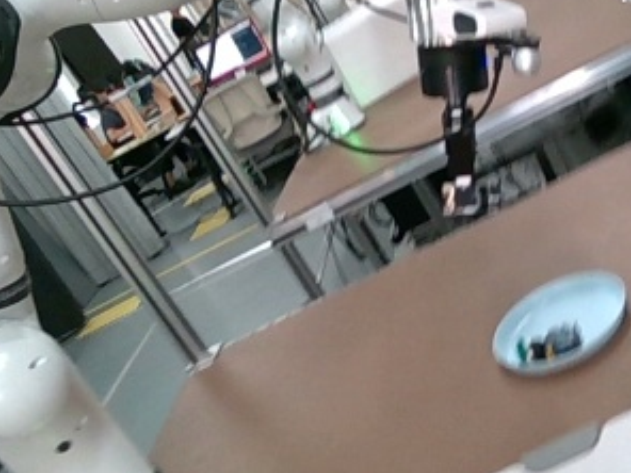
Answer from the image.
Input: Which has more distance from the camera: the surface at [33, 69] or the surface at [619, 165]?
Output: Of the surface at [619, 165] and the surface at [33, 69], the more remote from the camera is the surface at [619, 165].
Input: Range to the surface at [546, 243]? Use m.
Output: Along the camera's viewing axis, the surface at [546, 243] is 1.282 m out.
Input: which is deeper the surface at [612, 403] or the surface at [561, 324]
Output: Seen from the camera, of the surface at [612, 403] and the surface at [561, 324] the further one is the surface at [561, 324].
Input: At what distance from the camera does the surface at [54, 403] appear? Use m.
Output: The camera sees the surface at [54, 403] at a depth of 0.888 m.
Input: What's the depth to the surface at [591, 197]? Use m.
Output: From the viewpoint of this photo, the surface at [591, 197] is 1.340 m away.
